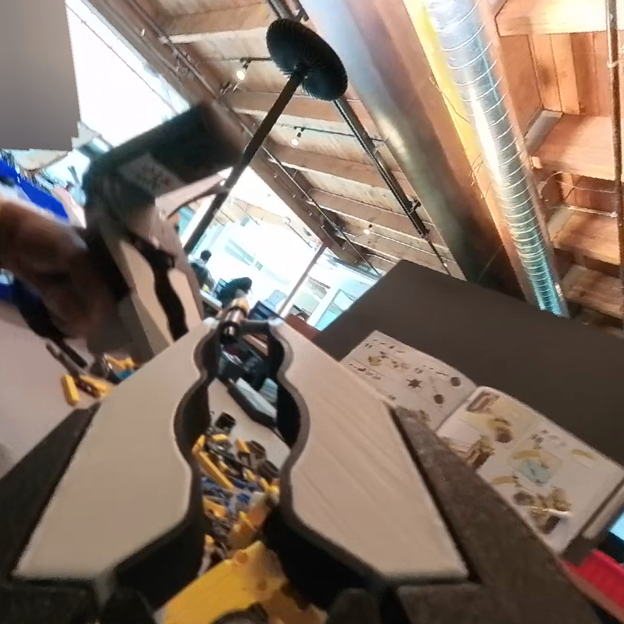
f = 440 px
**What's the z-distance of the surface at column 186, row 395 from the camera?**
94 mm

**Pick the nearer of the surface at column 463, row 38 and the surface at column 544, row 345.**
the surface at column 544, row 345

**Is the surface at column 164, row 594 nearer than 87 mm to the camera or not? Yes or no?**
yes

